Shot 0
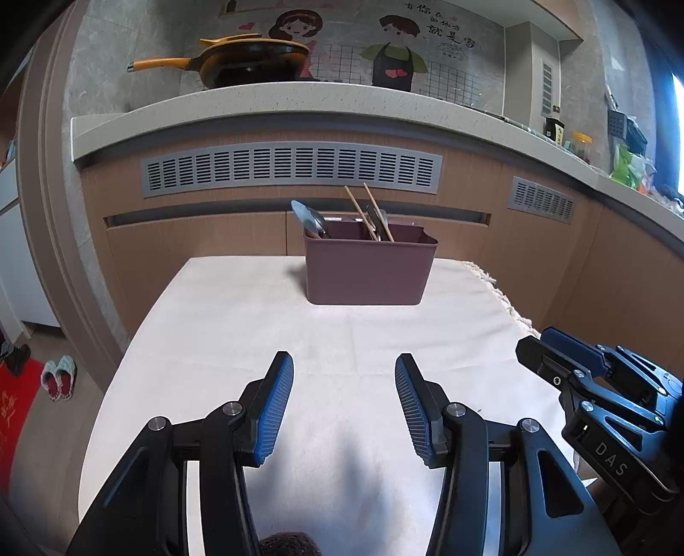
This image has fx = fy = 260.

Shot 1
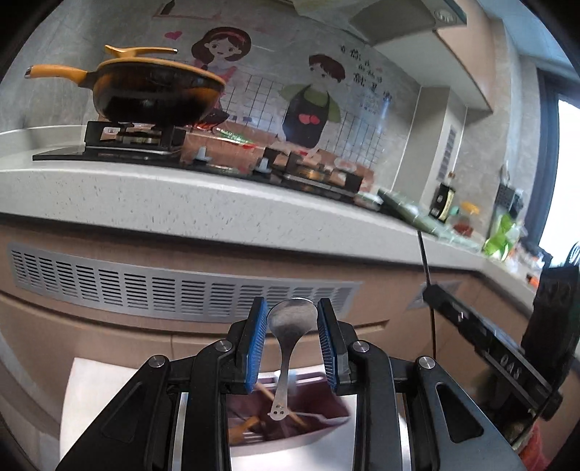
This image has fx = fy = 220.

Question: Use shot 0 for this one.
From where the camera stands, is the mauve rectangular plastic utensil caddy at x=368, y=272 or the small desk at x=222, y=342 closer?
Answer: the small desk

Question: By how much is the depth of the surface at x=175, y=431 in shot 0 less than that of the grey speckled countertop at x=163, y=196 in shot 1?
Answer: 4.2 inches

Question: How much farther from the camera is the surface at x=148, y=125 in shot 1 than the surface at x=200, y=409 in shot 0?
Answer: 4.2 inches

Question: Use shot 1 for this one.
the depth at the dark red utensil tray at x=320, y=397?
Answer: 10.4 inches

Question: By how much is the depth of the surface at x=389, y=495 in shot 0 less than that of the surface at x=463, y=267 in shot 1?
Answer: 11.3 inches

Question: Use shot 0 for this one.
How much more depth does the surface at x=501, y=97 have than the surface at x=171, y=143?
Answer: 16.9 inches

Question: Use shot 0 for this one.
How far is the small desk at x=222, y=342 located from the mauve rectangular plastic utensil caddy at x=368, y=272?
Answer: 8.4 inches

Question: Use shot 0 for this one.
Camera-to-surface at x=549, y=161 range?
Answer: 16.3 inches

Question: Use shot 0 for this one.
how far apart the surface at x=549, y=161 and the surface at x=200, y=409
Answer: 30.5 inches

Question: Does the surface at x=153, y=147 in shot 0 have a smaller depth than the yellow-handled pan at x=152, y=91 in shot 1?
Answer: no

